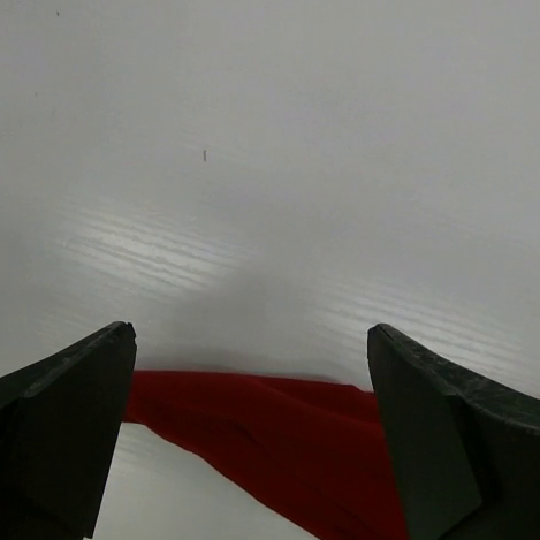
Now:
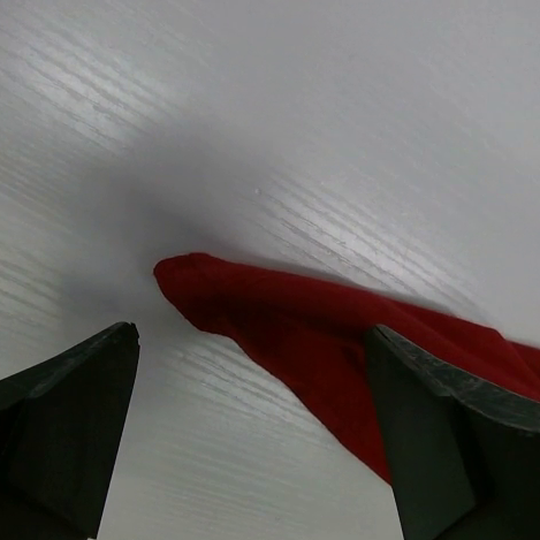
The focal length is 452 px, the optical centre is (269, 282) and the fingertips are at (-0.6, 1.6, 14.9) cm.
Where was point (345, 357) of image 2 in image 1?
[234, 428]
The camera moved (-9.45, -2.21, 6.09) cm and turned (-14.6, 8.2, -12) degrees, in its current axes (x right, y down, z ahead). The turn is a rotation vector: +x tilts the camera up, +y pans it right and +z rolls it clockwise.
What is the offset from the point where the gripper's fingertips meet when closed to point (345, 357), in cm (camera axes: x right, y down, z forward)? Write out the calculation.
In image 1: (234, 428)
Lens distortion: small
Without the rotation = (234, 428) rotated by (14.6, -8.2, 12) degrees = (154, 294)
Shift in x = 154 - 345 = -191 px
Pixels from centre = 154 - 269 = -115 px
Depth = (focal length * move right - pixels from centre * move ahead) / shift = (452 * (-9.45) - (-115) * 6.09) / (-191) = (-4271.4 - (-700.35)) / (-191) = -3571.05 / (-191) = 18.7 cm
Right of the camera = (x - centre x) * depth / focal length = (345 - 269) * 18.7 / 452 = 3.1 cm
Down from the camera = (y - centre y) * depth / focal length = (357 - 282) * 18.7 / 452 = 3.1 cm
From the fingertips = (right, down, depth) - fingertips = (3.1, 3.1, 18.7) - (-0.6, 1.6, 14.9) = (3.7, 1.5, 3.8) cm
Between the fingers? no
